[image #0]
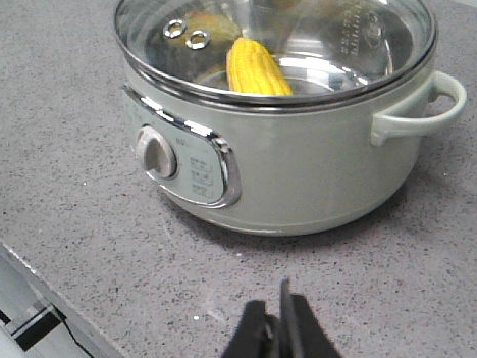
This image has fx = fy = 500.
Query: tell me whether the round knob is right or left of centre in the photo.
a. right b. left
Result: b. left
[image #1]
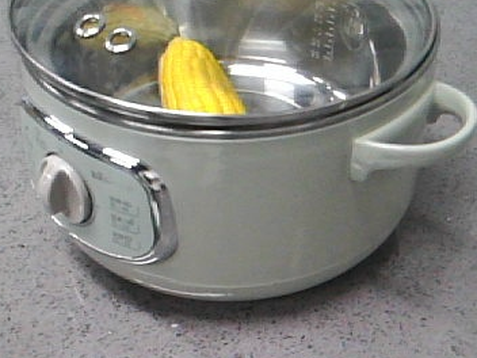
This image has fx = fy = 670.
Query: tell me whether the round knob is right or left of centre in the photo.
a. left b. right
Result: a. left
